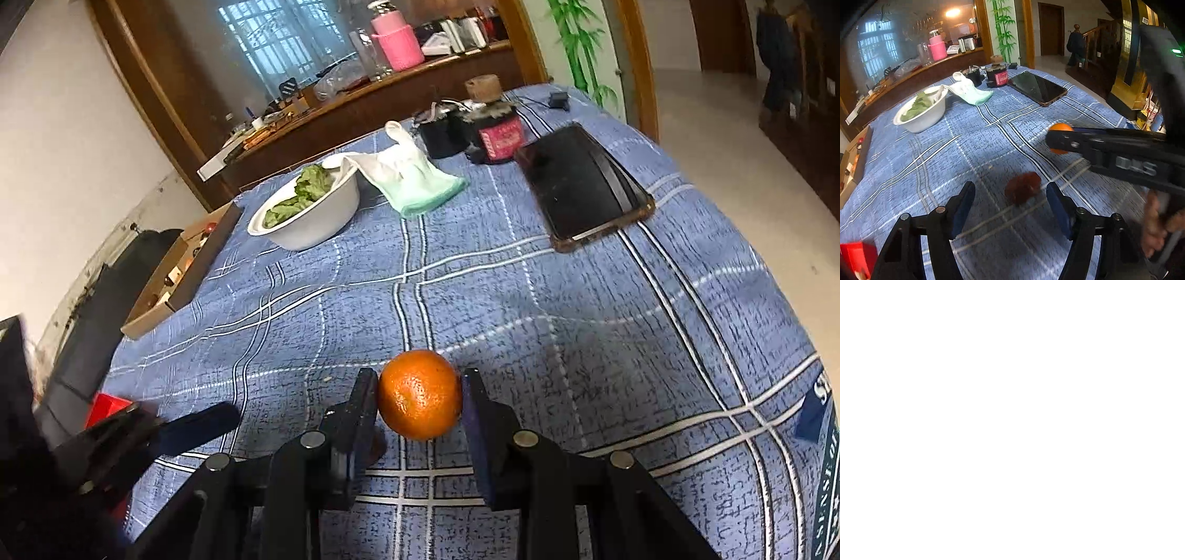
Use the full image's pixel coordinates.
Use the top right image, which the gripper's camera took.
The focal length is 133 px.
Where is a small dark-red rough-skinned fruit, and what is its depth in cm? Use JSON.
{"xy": [1022, 187], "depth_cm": 13.4}
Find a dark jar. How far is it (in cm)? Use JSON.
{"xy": [997, 75], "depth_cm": 31.7}
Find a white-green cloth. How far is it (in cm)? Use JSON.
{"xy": [971, 90], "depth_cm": 28.8}
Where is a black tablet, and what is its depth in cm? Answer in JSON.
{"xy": [1037, 88], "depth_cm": 28.5}
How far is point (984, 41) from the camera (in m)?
0.526
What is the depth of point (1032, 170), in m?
0.166
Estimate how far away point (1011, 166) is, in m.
0.173
